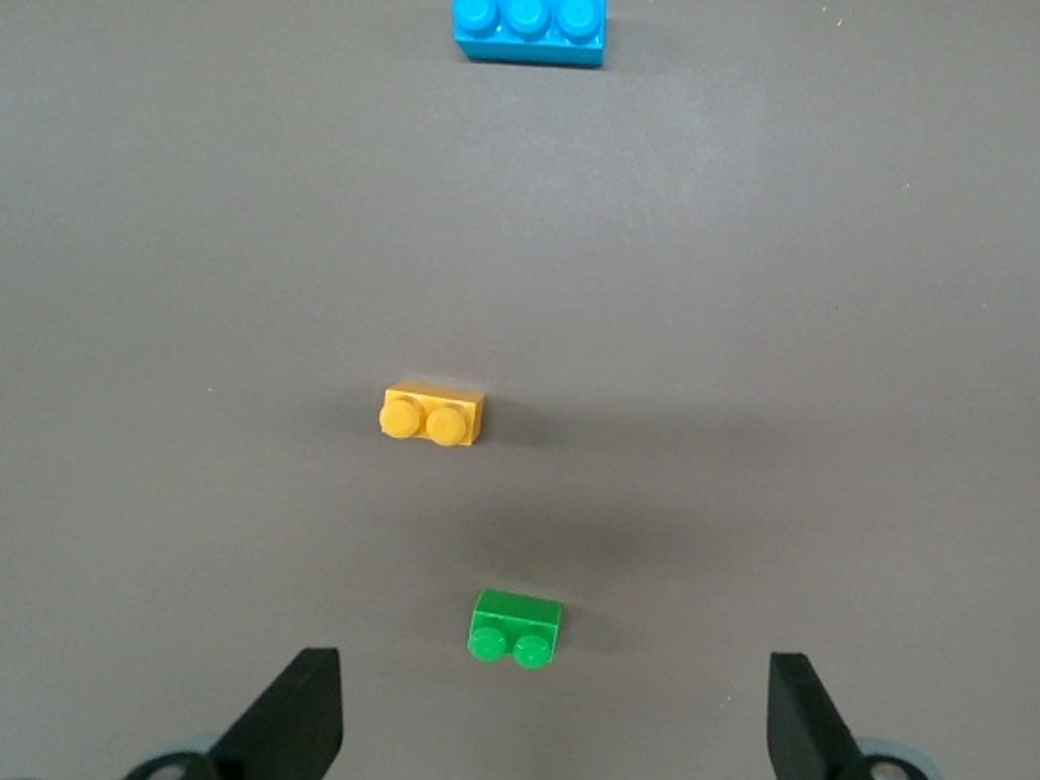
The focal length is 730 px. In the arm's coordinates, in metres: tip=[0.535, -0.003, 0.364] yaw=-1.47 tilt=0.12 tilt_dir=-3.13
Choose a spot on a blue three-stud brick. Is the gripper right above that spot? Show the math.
Blue three-stud brick: pixel (528, 25)
Spot straight below the gripper: (595, 374)
Error right in the picture ≈ -0.035 m
Error up in the picture ≈ 0.225 m
Picture right, in the arm's axes = (cos(yaw), sin(yaw)) = (cos(-1.47), sin(-1.47)) = (0.101, -0.995)
Picture up, in the arm's axes = (-sin(yaw), cos(yaw)) = (0.995, 0.101)
Move = error right × picture right + error up × picture up = -0.035 × (0.101, -0.995) + 0.225 × (0.995, 0.101) = (0.220, 0.058) m
New position = tip + move = (0.535, -0.003) + (0.220, 0.058) = (0.755, 0.055) m
Distance to move = √(0.220² + 0.058²) = 0.228 m
Lined up (within 0.02 m)? 0.228 ≥ 0.02, so no
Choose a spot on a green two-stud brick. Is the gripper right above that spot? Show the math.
Green two-stud brick: pixel (515, 627)
Spot straight below the gripper: (595, 374)
Error right in the picture ≈ -0.061 m
Error up in the picture ≈ -0.178 m
Picture right, in the arm's axes = (cos(yaw), sin(yaw)) = (cos(-1.47), sin(-1.47)) = (0.101, -0.995)
Picture up, in the arm's axes = (-sin(yaw), cos(yaw)) = (0.995, 0.101)
Move = error right × picture right + error up × picture up = -0.061 × (0.101, -0.995) + (-0.178) × (0.995, 0.101) = (-0.183, 0.043) m
New position = tip + move = (0.535, -0.003) + (-0.183, 0.043) = (0.352, 0.040) m
Distance to move = √((-0.183)² + 0.043²) = 0.188 m
Lined up (within 0.02 m)? 0.188 ≥ 0.02, so no
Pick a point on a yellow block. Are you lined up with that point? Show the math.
Yellow block: pixel (434, 416)
Spot straight below the gripper: (595, 374)
Error right in the picture ≈ -0.106 m
Error up in the picture ≈ -0.016 m
Picture right, in the arm's axes = (cos(yaw), sin(yaw)) = (cos(-1.47), sin(-1.47)) = (0.101, -0.995)
Picture up, in the arm's axes = (-sin(yaw), cos(yaw)) = (0.995, 0.101)
Move = error right × picture right + error up × picture up = -0.106 × (0.101, -0.995) + (-0.016) × (0.995, 0.101) = (-0.027, 0.104) m
New position = tip + move = (0.535, -0.003) + (-0.027, 0.104) = (0.508, 0.101) m
Distance to move = √((-0.027)² + 0.104²) = 0.107 m
Lined up (within 0.02 m)? 0.107 ≥ 0.02, so no
